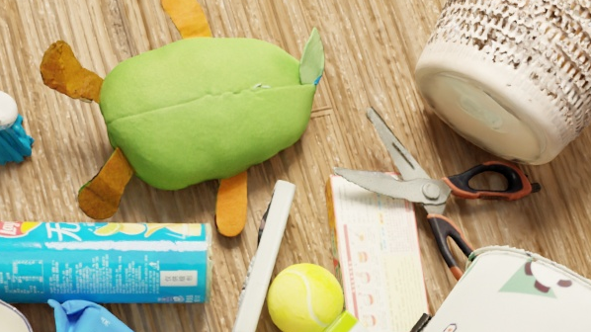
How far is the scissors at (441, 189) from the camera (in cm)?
83.2
